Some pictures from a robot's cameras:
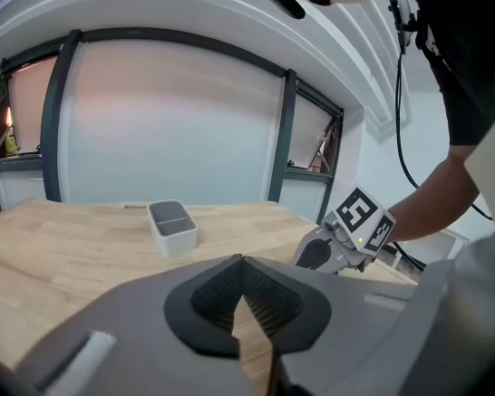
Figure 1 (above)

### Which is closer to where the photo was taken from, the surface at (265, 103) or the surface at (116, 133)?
The surface at (116, 133).

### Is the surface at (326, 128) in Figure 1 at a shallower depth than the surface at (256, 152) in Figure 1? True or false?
False.

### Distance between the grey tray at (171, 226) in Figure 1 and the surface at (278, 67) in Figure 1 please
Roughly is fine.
Approx. 1.39 meters.

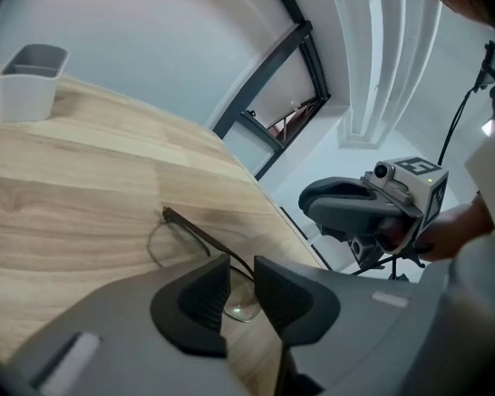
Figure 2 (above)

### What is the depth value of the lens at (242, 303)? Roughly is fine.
Approx. 0.12 meters.

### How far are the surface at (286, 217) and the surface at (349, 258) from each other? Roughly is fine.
Approx. 2.45 meters.

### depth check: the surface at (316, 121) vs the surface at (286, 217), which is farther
The surface at (316, 121).

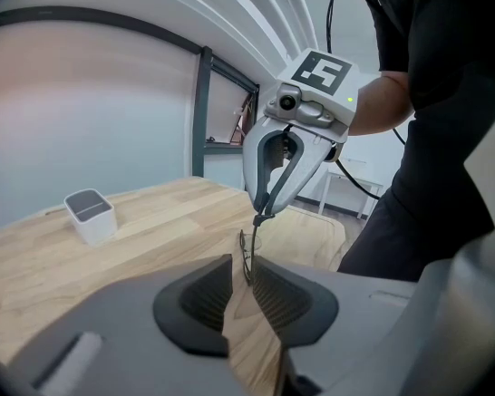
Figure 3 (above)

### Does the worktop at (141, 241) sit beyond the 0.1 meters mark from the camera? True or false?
True.

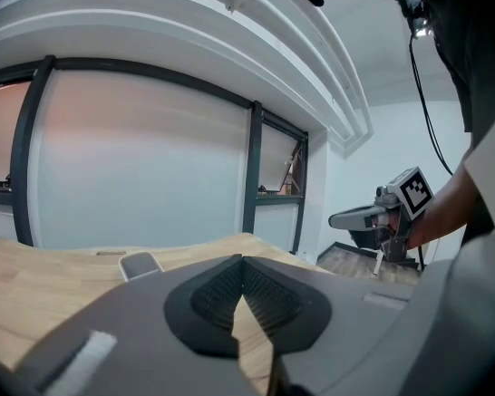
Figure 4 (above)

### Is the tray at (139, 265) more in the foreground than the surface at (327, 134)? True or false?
True.

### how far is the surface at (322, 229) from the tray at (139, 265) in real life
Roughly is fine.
Approx. 1.83 meters.

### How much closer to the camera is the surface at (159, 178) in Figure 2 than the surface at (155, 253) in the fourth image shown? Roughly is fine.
0.30 meters.

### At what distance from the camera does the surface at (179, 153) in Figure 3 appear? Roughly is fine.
Approx. 1.05 meters.

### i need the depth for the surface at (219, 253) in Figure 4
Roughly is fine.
Approx. 0.56 meters.

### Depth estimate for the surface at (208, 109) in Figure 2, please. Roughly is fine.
Approx. 0.85 meters.

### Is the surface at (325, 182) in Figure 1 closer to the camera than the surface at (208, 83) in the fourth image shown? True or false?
False.

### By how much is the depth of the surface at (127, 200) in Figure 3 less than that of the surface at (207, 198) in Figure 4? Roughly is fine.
0.64 meters.

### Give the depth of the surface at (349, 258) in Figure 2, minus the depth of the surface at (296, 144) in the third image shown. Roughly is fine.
1.79 meters.

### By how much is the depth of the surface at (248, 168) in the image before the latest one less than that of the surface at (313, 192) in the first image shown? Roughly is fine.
1.45 meters.

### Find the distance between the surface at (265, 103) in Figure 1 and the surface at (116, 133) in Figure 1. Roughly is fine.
Approx. 1.12 meters.

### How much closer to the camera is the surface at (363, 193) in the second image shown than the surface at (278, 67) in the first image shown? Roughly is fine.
0.72 meters.

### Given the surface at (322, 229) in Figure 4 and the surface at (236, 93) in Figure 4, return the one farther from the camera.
The surface at (322, 229) in Figure 4.

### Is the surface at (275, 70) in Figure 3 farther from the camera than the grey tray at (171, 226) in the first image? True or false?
True.

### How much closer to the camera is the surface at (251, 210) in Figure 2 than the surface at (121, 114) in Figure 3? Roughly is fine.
0.28 meters.

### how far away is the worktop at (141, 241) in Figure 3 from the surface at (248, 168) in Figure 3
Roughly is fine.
Approx. 0.28 meters.

